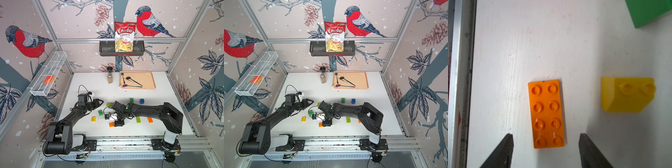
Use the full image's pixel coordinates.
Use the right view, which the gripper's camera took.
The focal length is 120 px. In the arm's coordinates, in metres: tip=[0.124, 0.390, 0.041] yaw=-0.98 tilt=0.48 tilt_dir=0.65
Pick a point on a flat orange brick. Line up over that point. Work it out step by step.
Flat orange brick: pixel (546, 114)
Going straight down, the gripper lands at: (546, 125)
Offset right in the image: about 0.000 m
Offset up in the image: about 0.011 m
Image right, in the arm's axes = (cos(yaw), sin(yaw)) = (cos(-0.98), sin(-0.98)) = (0.557, -0.830)
Image up, in the arm's axes = (-sin(yaw), cos(yaw)) = (0.830, 0.557)
Move = offset right * image right + offset up * image up = 0.000 * (0.557, -0.830) + 0.011 * (0.830, 0.557) = (0.009, 0.006) m
Target = tip + move = (0.124, 0.390) + (0.009, 0.006) = (0.133, 0.396) m
Distance to move = sqrt(0.009^2 + 0.006^2) = 0.011 m
Already lined up (within 0.02 m)? 0.011 < 0.02, so yes
